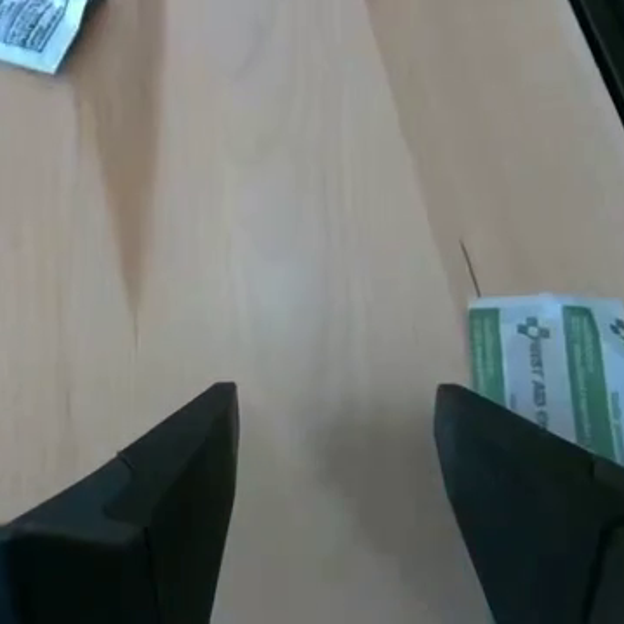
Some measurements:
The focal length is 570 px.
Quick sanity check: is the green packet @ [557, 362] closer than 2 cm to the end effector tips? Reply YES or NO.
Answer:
NO
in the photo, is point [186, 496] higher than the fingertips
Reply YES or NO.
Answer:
NO.
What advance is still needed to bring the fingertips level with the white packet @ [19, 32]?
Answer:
7.5 cm from the fingertips.
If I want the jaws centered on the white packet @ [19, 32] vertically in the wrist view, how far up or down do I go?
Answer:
A correction of 7.7 cm up.
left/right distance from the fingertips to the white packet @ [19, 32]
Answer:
Roughly 8.6 cm left for the white packet @ [19, 32].
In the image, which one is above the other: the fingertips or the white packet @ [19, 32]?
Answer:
The white packet @ [19, 32] appears above the fingertips in the image.
